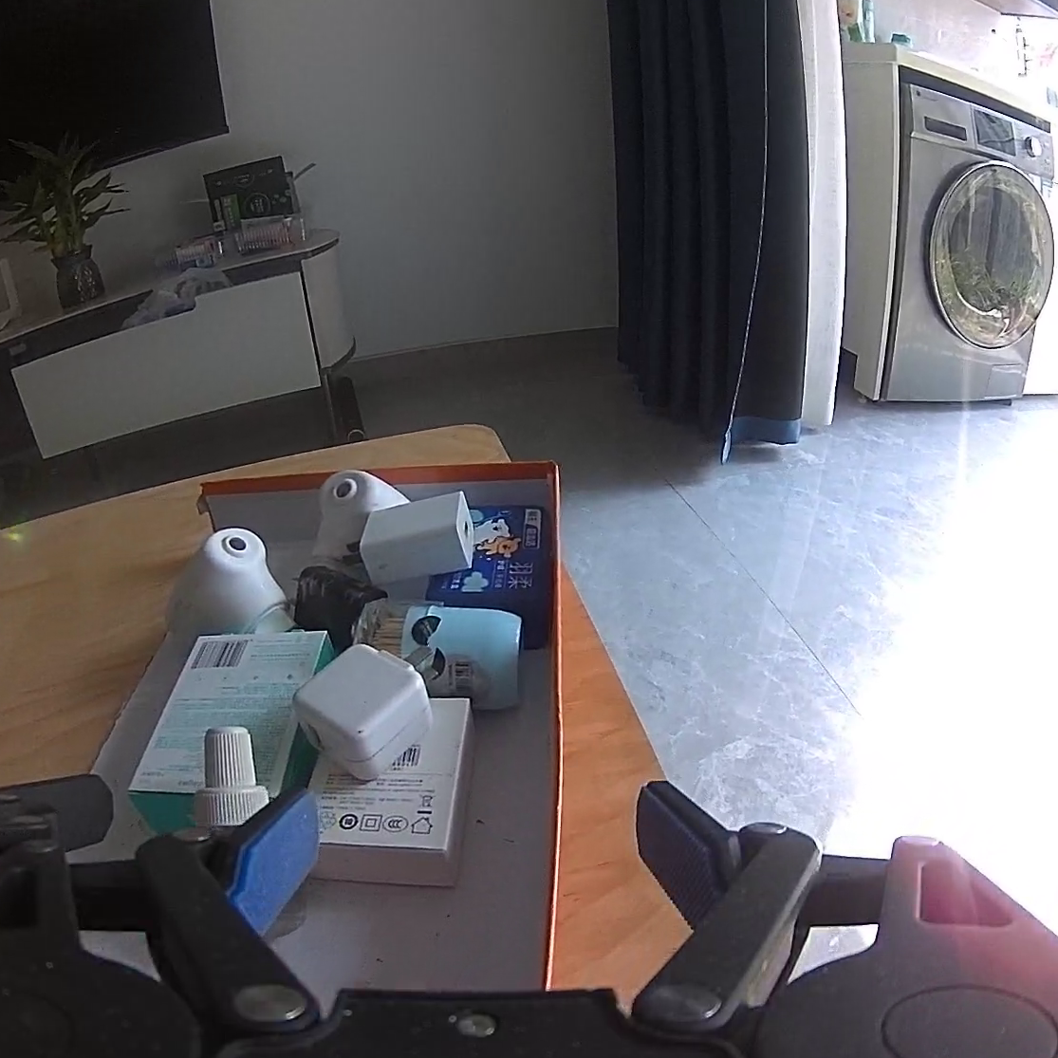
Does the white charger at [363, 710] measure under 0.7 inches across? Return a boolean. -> false
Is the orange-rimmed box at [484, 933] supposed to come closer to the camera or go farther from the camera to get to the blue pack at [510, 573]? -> farther
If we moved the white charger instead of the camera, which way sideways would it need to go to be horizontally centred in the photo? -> right
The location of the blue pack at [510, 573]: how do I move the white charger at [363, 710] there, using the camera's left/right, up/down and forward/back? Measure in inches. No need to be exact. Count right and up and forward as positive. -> (2, 2, 3)
